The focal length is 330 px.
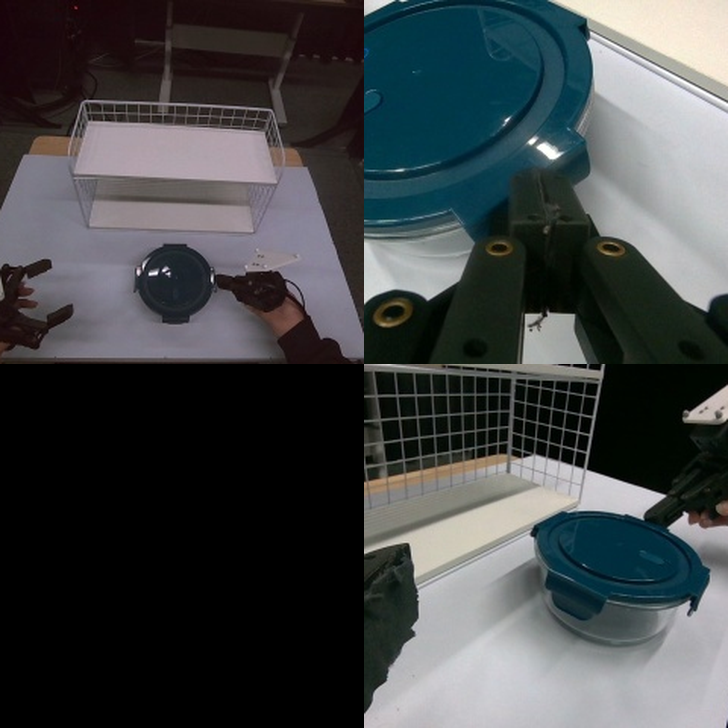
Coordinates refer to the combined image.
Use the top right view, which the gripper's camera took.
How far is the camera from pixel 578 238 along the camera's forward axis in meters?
0.075

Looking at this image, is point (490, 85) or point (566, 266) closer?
point (566, 266)

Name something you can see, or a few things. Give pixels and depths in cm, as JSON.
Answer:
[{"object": "lid", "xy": [432, 98], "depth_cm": 11.3}]

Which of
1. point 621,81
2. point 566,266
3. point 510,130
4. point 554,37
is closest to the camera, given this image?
point 566,266

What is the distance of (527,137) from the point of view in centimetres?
9.9

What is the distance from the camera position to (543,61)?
125 millimetres

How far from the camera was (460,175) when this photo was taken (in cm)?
9.3

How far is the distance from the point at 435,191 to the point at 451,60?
0.218 feet

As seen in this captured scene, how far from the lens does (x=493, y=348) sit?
4.7 cm

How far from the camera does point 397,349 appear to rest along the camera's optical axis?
0.046 m

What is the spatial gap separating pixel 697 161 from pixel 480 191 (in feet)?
0.458

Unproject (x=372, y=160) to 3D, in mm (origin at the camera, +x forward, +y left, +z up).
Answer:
(95, 53, 7)

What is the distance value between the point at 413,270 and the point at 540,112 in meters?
0.108

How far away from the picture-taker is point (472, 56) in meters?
0.130

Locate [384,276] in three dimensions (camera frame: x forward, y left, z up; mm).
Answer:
(157, 81, -48)

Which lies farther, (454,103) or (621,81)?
(621,81)

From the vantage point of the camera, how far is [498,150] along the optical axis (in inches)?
3.80

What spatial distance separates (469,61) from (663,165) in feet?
0.385
